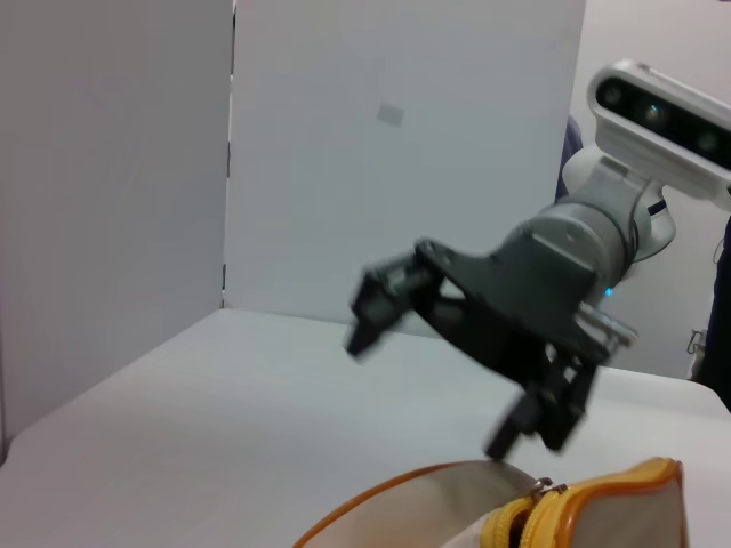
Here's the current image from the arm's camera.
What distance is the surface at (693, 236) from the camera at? Estimated at 213.9 cm.
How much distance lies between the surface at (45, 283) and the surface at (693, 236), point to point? Roughly 202.7 cm in a straight line.
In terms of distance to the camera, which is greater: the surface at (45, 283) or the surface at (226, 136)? I think the surface at (226, 136).
